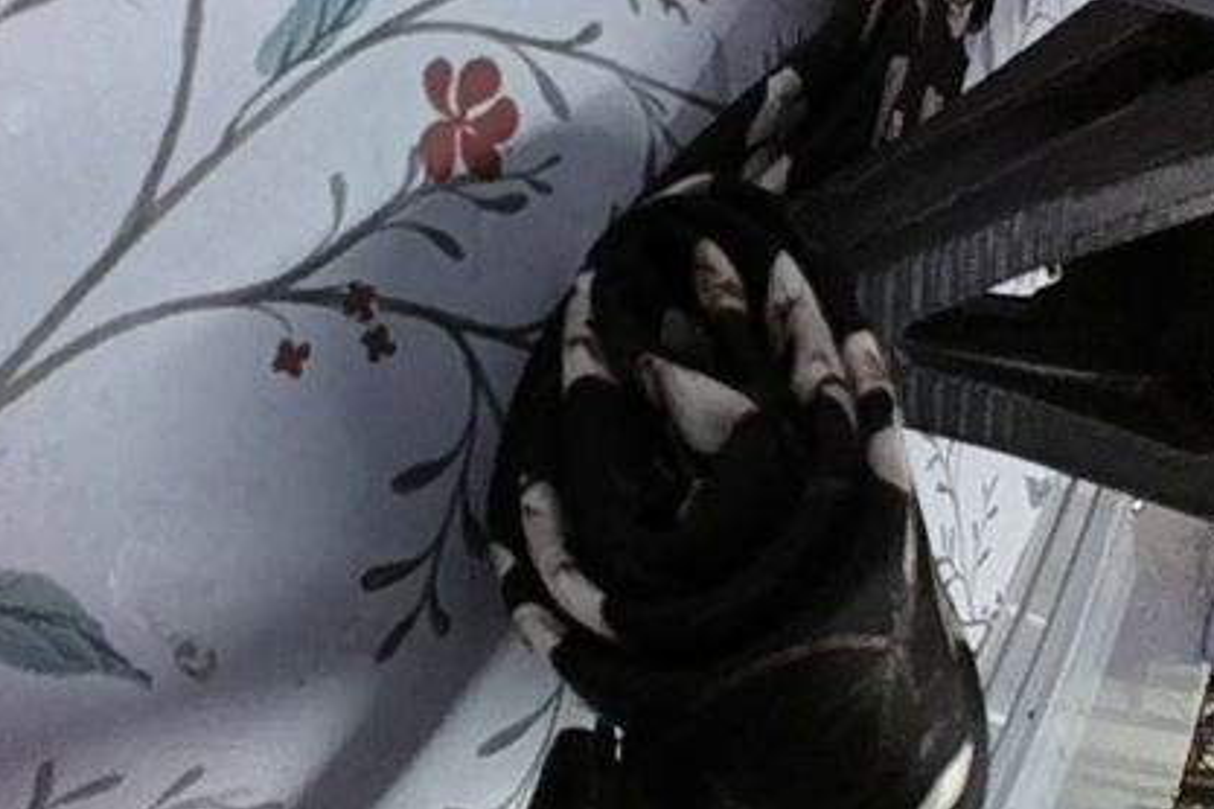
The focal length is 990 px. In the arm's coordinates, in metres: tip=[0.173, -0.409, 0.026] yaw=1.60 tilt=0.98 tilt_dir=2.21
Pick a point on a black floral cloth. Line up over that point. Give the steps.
Black floral cloth: at (714, 551)
Going straight down, the gripper lands at: (620, 764)
Offset right in the image ≈ -0.005 m (measured parallel to the ground, though from here the point appears right of the landing spot)
Offset up in the image ≈ 0.027 m
Image right, in the arm's axes = (cos(yaw), sin(yaw)) = (cos(1.60), sin(1.60)) = (-0.029, 1.000)
Image up, in the arm's axes = (-sin(yaw), cos(yaw)) = (-1.000, -0.029)
Move = offset right × image right + offset up × image up = -0.005 × (-0.029, 1.000) + 0.027 × (-1.000, -0.029) = (-0.027, -0.006) m
Target = tip + move = (0.173, -0.409) + (-0.027, -0.006) = (0.146, -0.415) m
Length of the move = √((-0.027)² + (-0.006)²) = 0.028 m
Lined up already (within 0.02 m)? 0.028 ≥ 0.02, so no
